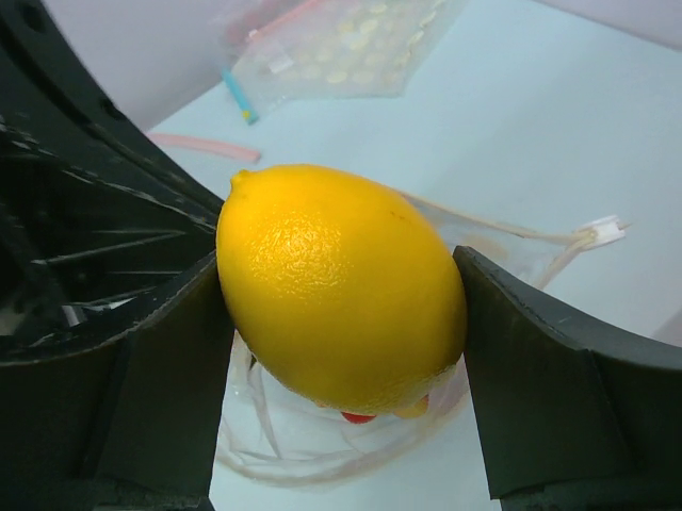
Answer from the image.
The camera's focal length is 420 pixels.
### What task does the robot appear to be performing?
Moving a piece of fruit into or out of a bag.

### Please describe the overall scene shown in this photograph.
A dark gripper holds a bright yellow lemon above a pale, light-blue surface. Beneath the lemon is an open, clear plastic bag with small red and yellow-orange items partly visible. Another transparent bag, containing pale round pieces, lies in the background.

### Using depth, how far is point (580, 351) from the yellow lemon located at (341, 289)? Answer in a sentence.
They're about 60 mm apart.

### How much farther away does the bag located at (310, 452) sit than the yellow lemon located at (341, 289)? Tell me briefly.
249 mm.

### Compare the depth of point (63, 89) and point (541, 97). Which is farther? Tell me briefly.
Point (541, 97).

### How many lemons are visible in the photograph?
One.

